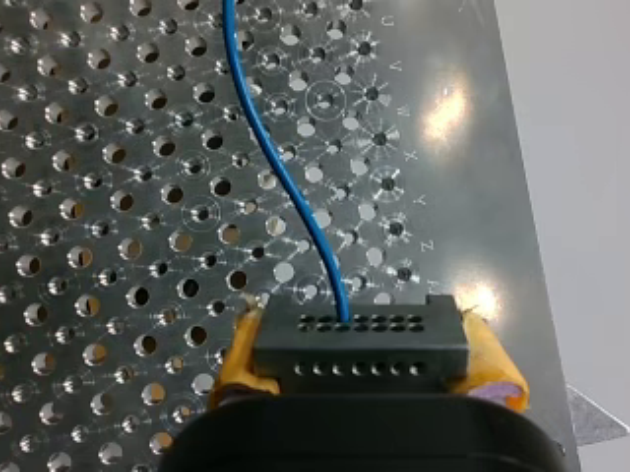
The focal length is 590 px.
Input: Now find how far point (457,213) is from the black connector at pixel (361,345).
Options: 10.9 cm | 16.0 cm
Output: 16.0 cm
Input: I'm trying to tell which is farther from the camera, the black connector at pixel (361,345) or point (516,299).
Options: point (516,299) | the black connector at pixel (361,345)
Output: point (516,299)
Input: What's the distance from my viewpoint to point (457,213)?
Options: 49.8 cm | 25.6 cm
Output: 25.6 cm
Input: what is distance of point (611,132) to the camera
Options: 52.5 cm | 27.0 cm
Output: 27.0 cm
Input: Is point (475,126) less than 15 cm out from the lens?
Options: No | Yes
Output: No
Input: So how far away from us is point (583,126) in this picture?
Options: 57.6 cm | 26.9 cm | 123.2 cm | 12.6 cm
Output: 26.9 cm
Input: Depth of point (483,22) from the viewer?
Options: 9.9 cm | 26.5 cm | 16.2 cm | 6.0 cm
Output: 26.5 cm
